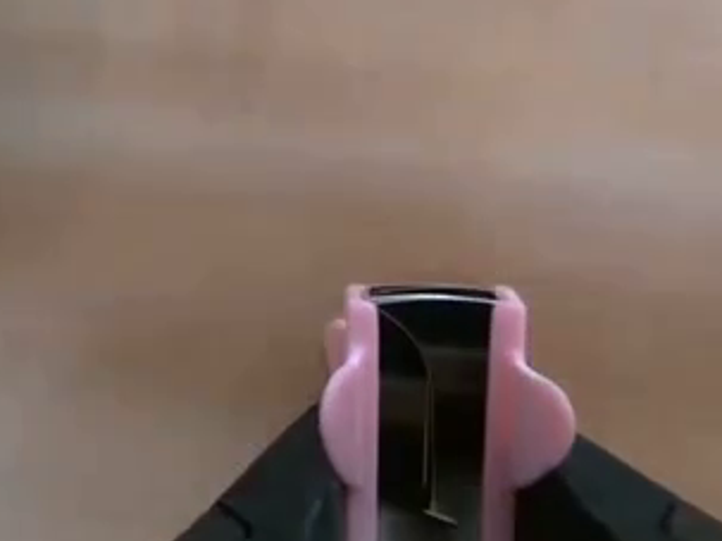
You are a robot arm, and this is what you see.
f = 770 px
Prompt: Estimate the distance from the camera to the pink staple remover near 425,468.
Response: ~0.084 metres

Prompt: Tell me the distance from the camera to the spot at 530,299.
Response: ~0.112 metres

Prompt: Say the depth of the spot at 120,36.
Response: ~0.113 metres

